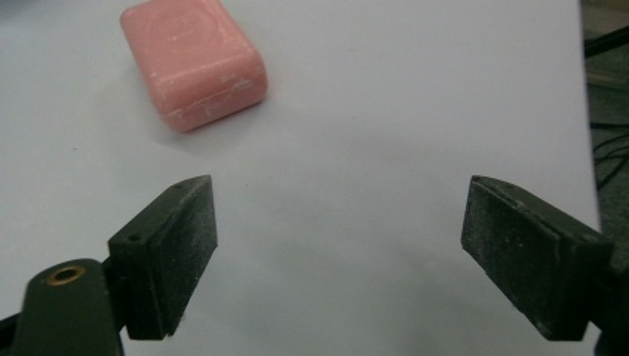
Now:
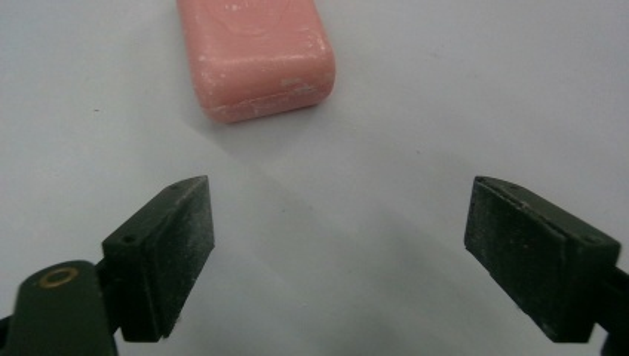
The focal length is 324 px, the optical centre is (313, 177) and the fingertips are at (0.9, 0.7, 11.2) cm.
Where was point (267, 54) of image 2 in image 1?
[204, 61]
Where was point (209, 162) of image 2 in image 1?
[178, 165]
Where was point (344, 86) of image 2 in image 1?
[281, 86]
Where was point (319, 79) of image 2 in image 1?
[252, 72]
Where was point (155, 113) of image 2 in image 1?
[125, 139]
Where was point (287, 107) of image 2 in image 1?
[234, 107]
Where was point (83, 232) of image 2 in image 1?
[72, 244]
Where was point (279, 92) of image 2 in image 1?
[222, 90]
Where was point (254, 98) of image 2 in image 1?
[202, 98]
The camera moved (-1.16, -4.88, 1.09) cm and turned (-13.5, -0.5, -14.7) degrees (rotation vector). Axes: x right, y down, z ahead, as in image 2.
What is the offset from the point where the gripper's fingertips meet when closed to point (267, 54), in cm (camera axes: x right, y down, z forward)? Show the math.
Same point in image 1: (204, 61)
Lens distortion: small
Without the rotation = (204, 61) rotated by (13.5, 0.5, 14.7) degrees = (241, -62)
Parallax in y = -62 - 54 = -116 px
Pixels from centre = -62 - 177 = -239 px
Depth = (focal length * move down - pixels from centre * move ahead) / parallax = (324 * (-4.88) - (-239) * 1.09) / (-116) = (-1581.12 - (-260.51)) / (-116) = -1320.61 / (-116) = 11.4 cm
Right of the camera = (x - centre x) * depth / focal length = (267 - 313) * 11.4 / 324 = -1.6 cm
Down from the camera = (y - centre y) * depth / focal length = (54 - 177) * 11.4 / 324 = -4.3 cm
Offset = (right, down, depth) - fingertips = (-1.6, -4.3, 11.4) - (0.9, 0.7, 11.2) = (-2.5, -5.0, 0.2) cm
Would the fingertips close on that exact spot? no
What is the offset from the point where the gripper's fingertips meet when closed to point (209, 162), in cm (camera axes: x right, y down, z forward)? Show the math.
Same point in image 1: (178, 165)
Lens distortion: small
Without the rotation = (178, 165) rotated by (13.5, 0.5, 14.7) degrees = (192, 52)
Parallax in y = 52 - 162 = -110 px
Pixels from centre = 52 - 177 = -125 px
Depth = (focal length * move down - pixels from centre * move ahead) / parallax = (324 * (-4.88) - (-125) * 1.09) / (-110) = (-1581.12 - (-136.25)) / (-110) = -1444.87 / (-110) = 13.1 cm
Right of the camera = (x - centre x) * depth / focal length = (209 - 313) * 13.1 / 324 = -4.2 cm
Down from the camera = (y - centre y) * depth / focal length = (162 - 177) * 13.1 / 324 = -0.6 cm
Offset = (right, down, depth) - fingertips = (-4.2, -0.6, 13.1) - (0.9, 0.7, 11.2) = (-5.1, -1.3, 1.9) cm
Would the fingertips close on that exact spot? no
